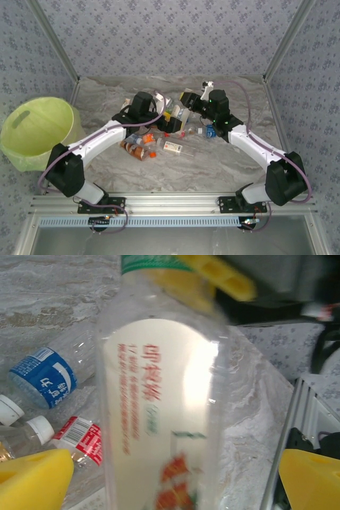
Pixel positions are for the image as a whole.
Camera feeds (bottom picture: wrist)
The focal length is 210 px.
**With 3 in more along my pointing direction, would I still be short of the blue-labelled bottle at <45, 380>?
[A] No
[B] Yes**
[B] Yes

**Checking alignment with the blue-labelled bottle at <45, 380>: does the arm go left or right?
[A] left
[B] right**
[A] left

